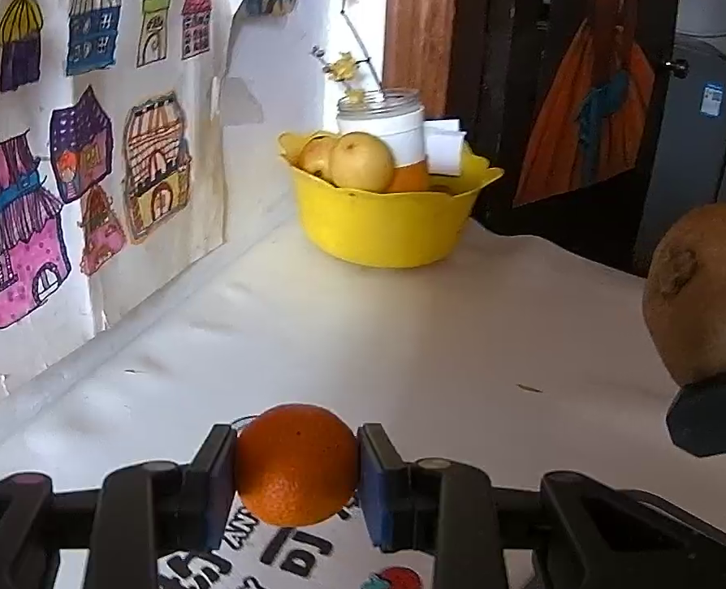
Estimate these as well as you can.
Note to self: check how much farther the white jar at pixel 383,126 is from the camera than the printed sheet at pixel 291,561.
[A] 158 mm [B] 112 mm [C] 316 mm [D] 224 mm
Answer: D
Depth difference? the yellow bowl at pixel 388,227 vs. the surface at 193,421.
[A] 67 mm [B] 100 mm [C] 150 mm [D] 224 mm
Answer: C
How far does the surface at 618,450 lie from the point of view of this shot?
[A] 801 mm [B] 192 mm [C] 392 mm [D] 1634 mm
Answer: C
